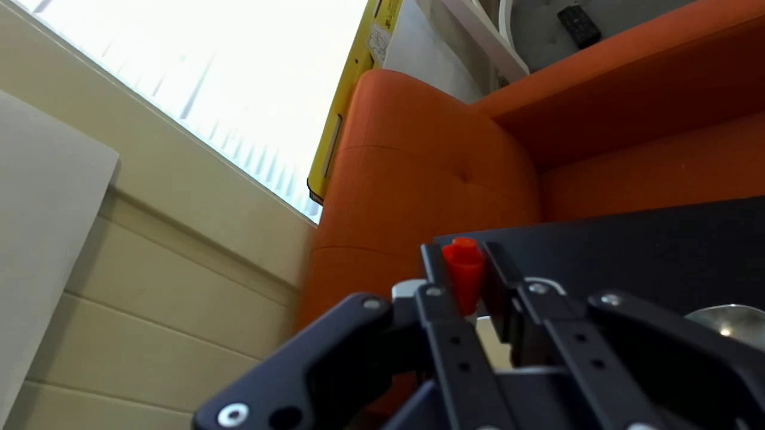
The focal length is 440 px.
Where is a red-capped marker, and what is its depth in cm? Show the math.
Pixel: (463, 255)
Edges: (458, 237), (477, 301)
Size in pixels = √((477 − 458)² + (301 − 237)²) = 67 px
Real size ≈ 2.5 cm
Distance from the camera = focal length × real size / size in pixels = 440 × 2.5 / 67 = 16.4 cm
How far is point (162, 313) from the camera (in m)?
0.488
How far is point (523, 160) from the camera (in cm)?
89.4
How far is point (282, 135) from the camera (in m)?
0.689
